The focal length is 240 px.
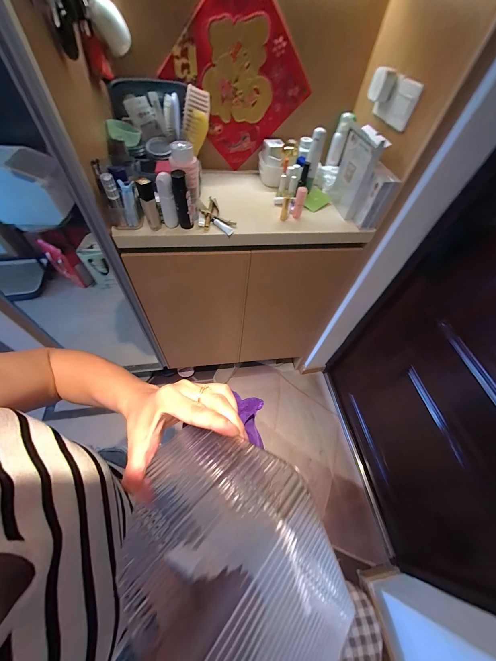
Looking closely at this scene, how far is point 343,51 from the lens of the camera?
0.84 meters

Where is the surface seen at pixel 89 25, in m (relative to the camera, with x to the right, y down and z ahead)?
(-0.332, -0.636, 0.492)

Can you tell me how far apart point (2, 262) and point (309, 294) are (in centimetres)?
221.9

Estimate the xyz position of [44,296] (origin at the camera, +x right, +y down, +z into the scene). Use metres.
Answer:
(-1.522, -0.254, 1.761)

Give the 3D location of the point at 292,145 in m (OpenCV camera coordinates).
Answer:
(0.145, -0.604, 0.771)

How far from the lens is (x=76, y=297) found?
179.9cm

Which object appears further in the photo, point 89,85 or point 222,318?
point 222,318

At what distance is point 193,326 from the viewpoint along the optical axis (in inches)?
47.50

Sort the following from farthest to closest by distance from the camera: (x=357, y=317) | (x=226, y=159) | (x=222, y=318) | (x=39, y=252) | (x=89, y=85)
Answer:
(x=39, y=252)
(x=222, y=318)
(x=357, y=317)
(x=226, y=159)
(x=89, y=85)

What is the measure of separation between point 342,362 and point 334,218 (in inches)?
33.41

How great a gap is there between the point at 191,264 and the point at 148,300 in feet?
0.90

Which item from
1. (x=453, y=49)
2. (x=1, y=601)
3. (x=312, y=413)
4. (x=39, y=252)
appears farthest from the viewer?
(x=39, y=252)

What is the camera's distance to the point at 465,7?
44.8 centimetres

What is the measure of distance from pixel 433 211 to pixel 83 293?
2098 millimetres

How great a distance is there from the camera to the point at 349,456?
4.155ft

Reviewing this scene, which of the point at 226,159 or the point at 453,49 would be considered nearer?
the point at 453,49

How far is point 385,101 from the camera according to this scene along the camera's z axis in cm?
63.9

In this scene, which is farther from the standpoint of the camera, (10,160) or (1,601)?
(10,160)

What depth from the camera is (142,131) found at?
26.69 inches

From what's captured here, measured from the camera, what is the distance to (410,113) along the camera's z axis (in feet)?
1.89

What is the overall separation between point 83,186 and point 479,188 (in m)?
0.98

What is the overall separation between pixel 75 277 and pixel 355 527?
7.395ft

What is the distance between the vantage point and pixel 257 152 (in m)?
0.84
